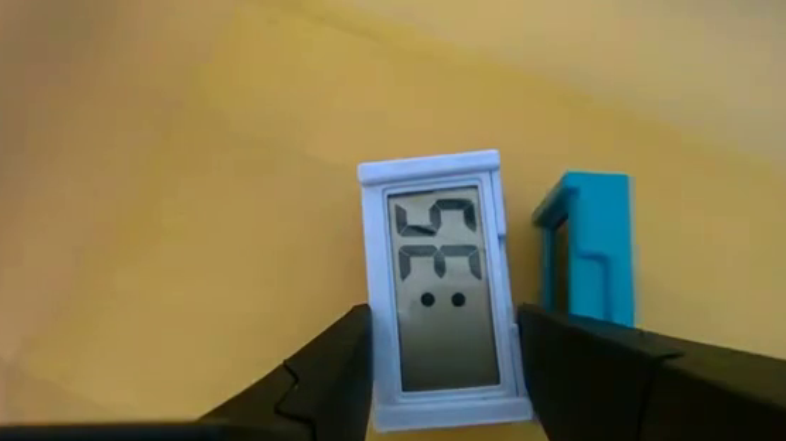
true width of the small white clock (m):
0.033
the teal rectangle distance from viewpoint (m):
0.101
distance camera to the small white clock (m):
0.108
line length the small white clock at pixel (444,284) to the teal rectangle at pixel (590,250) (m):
0.033
